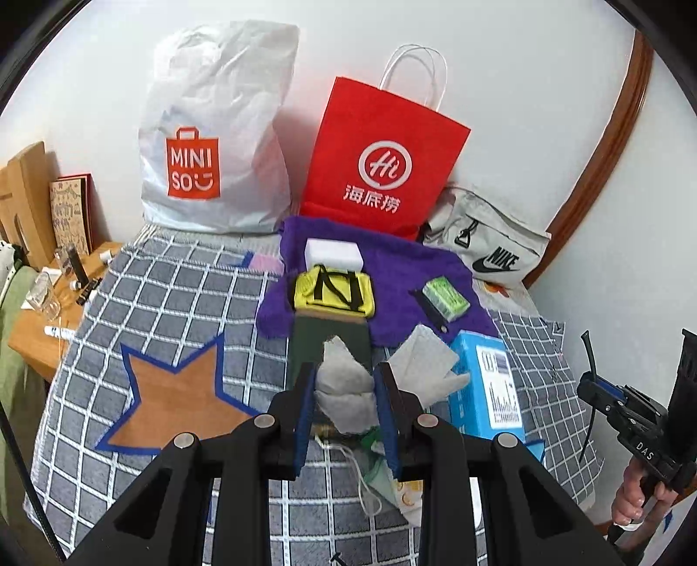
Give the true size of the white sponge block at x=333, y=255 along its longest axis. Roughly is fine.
86 millimeters
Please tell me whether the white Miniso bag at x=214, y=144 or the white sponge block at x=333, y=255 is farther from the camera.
The white sponge block
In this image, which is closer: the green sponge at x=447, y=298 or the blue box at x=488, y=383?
The blue box
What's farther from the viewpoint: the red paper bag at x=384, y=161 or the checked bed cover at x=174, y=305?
The red paper bag
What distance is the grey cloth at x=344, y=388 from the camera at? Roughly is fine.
113 millimeters
